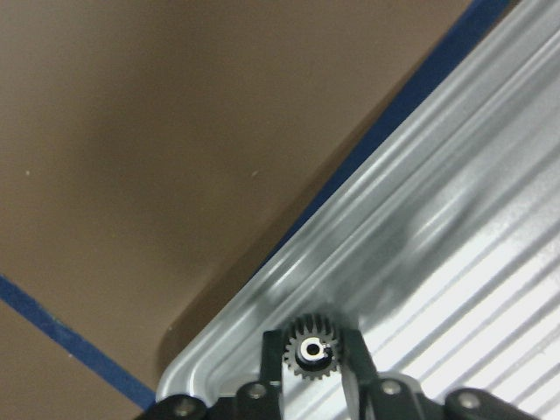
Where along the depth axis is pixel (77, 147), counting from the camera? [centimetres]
15.8 cm
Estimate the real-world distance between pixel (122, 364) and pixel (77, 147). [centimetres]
9.1 cm
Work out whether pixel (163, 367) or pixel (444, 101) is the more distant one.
pixel (163, 367)
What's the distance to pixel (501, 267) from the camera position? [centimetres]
14.5 cm
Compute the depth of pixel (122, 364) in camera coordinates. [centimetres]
17.2 cm
